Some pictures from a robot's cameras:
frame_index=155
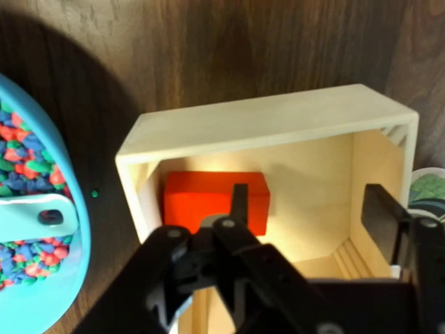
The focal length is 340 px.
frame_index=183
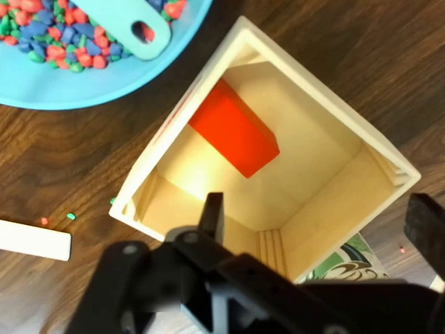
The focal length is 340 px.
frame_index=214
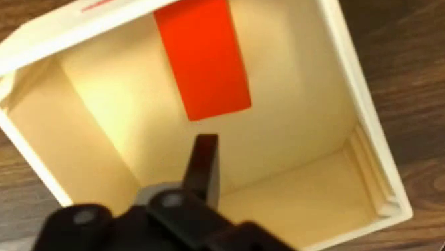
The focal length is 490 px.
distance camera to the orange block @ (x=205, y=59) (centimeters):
22
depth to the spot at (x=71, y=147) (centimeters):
22
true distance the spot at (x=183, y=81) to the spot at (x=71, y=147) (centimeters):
6
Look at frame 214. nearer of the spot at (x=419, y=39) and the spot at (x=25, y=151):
spot at (x=25, y=151)
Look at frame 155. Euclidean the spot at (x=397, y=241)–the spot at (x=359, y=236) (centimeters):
9
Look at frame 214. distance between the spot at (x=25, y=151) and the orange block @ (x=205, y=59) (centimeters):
8
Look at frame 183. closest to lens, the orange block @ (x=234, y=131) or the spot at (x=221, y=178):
orange block @ (x=234, y=131)
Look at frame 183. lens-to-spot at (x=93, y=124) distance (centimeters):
25
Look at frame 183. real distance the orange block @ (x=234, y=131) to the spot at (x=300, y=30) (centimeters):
8
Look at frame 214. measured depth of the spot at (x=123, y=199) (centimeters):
25
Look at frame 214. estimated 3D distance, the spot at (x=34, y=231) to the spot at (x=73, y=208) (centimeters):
20
